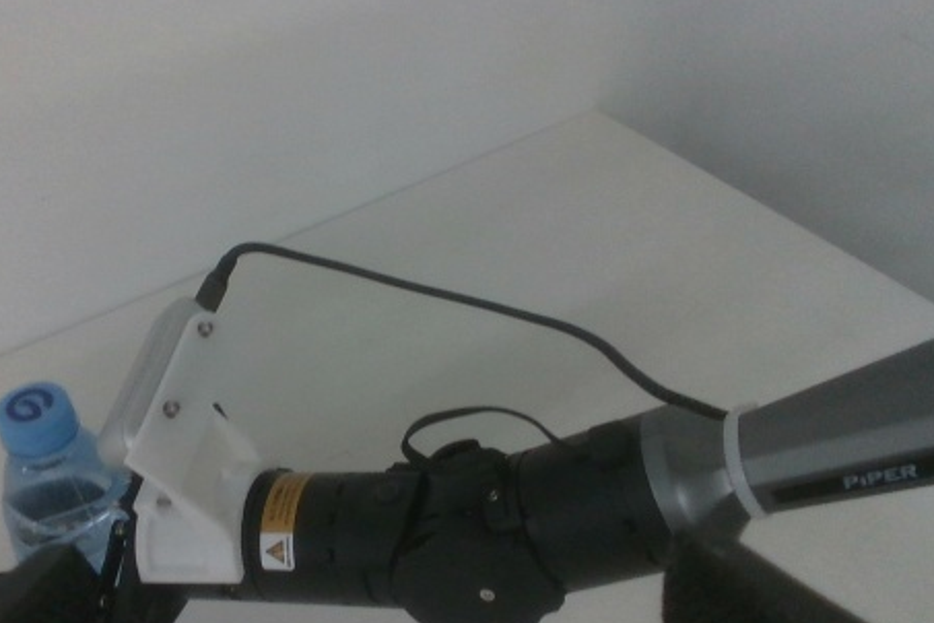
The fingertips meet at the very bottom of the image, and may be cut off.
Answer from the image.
Question for the scene: gripper goes 510mm ahead in its facing direction — is the bottle at (52,477) still beyond it?
a: No b: Yes
Answer: a: No
With respect to the gripper, is the bottle at (52,477) located on the left or on the right?
a: right b: left
Answer: b: left
